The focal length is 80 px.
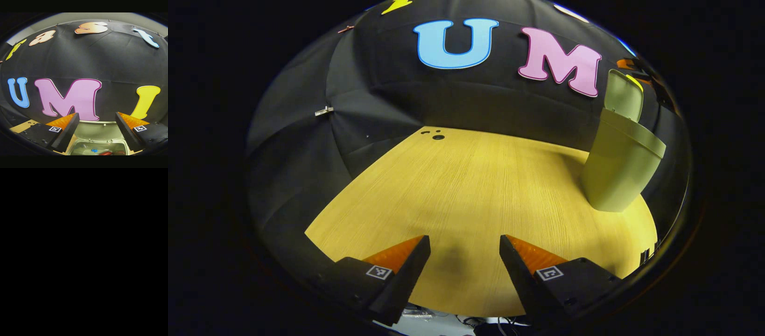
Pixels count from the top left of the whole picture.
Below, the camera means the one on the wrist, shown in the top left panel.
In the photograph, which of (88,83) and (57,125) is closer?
(57,125)

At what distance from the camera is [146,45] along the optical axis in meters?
0.235

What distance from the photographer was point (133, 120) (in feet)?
0.279

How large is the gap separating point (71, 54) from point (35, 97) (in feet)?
1.142

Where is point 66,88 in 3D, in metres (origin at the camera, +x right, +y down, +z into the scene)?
(-0.082, 0.023, 0.335)

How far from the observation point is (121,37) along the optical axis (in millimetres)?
261

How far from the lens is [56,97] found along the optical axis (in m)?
0.348

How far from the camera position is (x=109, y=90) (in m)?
0.309

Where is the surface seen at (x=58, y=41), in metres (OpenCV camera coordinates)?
(-0.154, -0.263, 0.323)

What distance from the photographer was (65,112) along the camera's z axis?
14.16 inches

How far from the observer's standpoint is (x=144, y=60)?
258mm

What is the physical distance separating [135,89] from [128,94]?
1.76 inches

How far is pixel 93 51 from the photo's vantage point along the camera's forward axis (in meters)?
0.302

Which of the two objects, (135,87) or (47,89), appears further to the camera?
(47,89)

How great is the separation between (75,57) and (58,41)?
165 mm

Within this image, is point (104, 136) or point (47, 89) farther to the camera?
point (47, 89)

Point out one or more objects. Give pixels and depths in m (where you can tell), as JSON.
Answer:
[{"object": "red pop can", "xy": [107, 153]}, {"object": "raised lid", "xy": [97, 129], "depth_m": 0.180}]

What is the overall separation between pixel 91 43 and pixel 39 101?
17.92 inches
